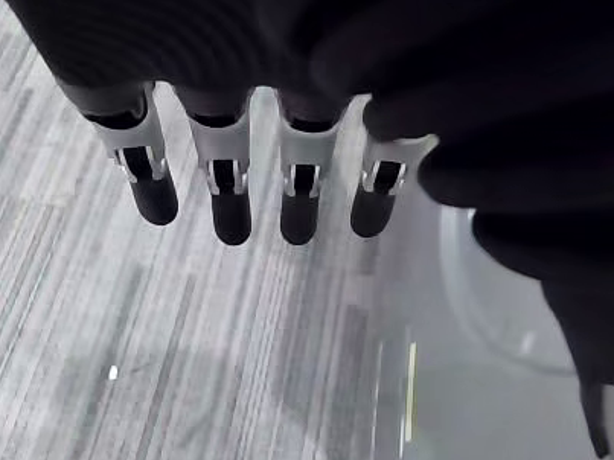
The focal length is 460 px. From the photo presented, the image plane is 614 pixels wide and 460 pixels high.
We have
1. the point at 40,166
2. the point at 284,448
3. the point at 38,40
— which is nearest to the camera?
the point at 38,40

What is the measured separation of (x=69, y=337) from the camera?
535 millimetres

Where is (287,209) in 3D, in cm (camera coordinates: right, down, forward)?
(-0.7, -0.7, 16.8)

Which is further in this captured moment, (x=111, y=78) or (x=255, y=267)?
(x=255, y=267)

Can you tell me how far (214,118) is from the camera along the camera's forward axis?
12.7 cm

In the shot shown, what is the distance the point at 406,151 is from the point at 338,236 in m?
0.485

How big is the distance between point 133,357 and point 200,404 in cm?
9.8

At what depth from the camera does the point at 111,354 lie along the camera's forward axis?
1.727ft

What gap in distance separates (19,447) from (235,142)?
51.3 centimetres

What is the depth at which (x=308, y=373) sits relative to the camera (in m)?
0.522

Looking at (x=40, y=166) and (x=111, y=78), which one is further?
(x=40, y=166)

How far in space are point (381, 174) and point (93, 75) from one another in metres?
0.078

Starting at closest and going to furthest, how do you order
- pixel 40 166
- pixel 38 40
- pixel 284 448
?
pixel 38 40 → pixel 284 448 → pixel 40 166

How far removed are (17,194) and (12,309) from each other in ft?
0.527

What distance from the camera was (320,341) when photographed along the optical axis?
21.28 inches

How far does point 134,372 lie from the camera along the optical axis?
1.696ft

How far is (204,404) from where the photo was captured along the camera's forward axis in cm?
50.2

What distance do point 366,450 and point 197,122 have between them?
0.456 m

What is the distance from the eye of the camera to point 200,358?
0.527 metres

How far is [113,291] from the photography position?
0.563m

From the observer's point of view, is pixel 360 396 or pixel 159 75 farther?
pixel 360 396

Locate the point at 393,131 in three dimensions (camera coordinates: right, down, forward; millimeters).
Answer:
(13, -14, 71)

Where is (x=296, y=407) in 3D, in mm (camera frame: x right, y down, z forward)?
(-13, 204, 503)
